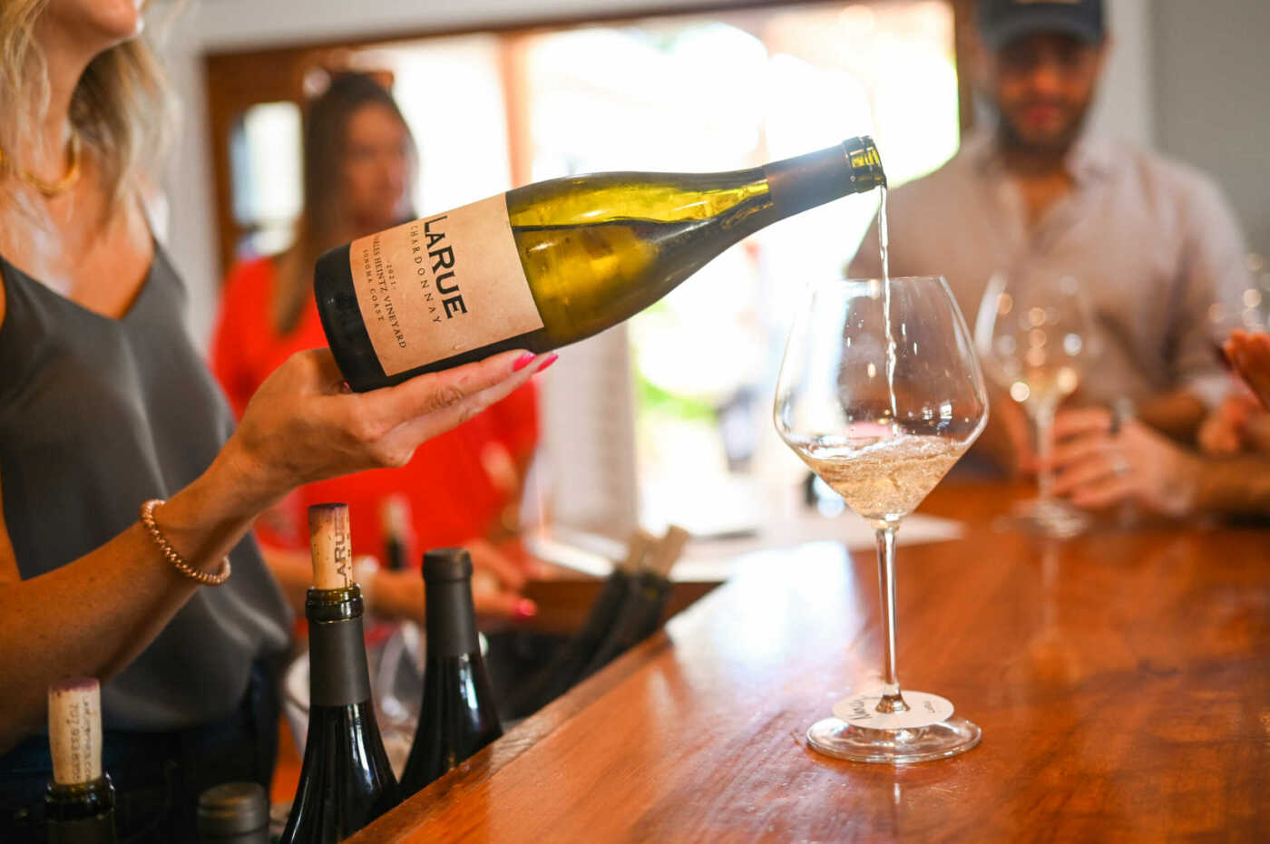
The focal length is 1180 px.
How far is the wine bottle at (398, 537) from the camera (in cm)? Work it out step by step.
Opposite edges: (394, 494), (399, 571)
Actual size ≈ 9.9 cm
Size in the image = √((399 - 394)² + (571 - 494)²) = 77 px
Distance = focal length × actual size / size in the image = 1180 × 9.9 / 77 = 151.7 cm
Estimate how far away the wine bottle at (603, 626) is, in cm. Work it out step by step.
Opposite edges: (652, 552), (509, 707)
Actual size ≈ 17.4 cm
Size in the image = √((652 - 509)² + (707 - 552)²) = 211 px
Distance = focal length × actual size / size in the image = 1180 × 17.4 / 211 = 97.3 cm
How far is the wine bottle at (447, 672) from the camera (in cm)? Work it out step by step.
Opposite edges: (443, 548), (418, 792)
Actual size ≈ 15.2 cm
Size in the image = √((443 - 418)² + (792 - 548)²) = 245 px
Distance = focal length × actual size / size in the image = 1180 × 15.2 / 245 = 73.2 cm
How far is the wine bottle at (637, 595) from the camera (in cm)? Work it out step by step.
Opposite edges: (639, 532), (588, 676)
Actual size ≈ 12.4 cm
Size in the image = √((639 - 588)² + (676 - 532)²) = 153 px
Distance = focal length × actual size / size in the image = 1180 × 12.4 / 153 = 95.6 cm
